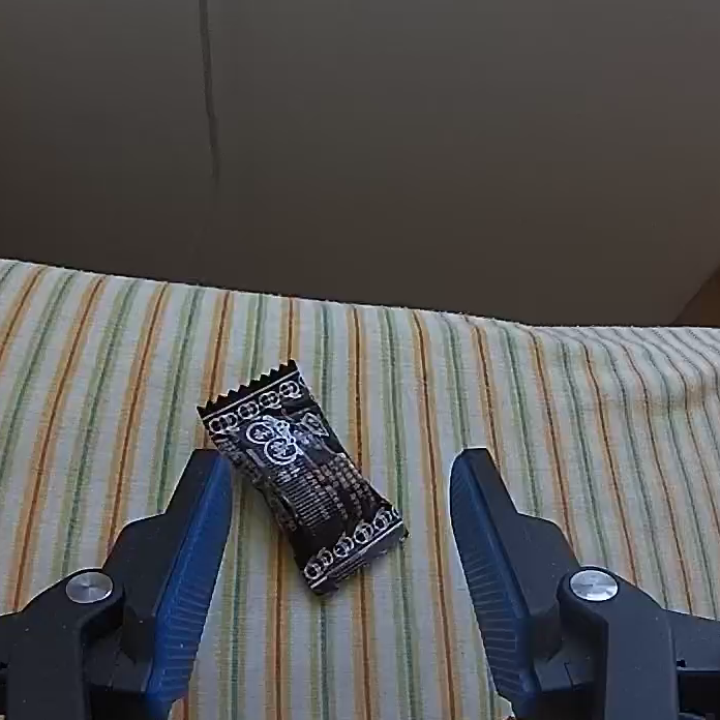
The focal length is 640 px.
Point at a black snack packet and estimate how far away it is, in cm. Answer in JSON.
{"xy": [303, 490], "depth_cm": 13.8}
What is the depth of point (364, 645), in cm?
12.6
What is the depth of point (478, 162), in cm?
56.2
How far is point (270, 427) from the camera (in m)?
0.147
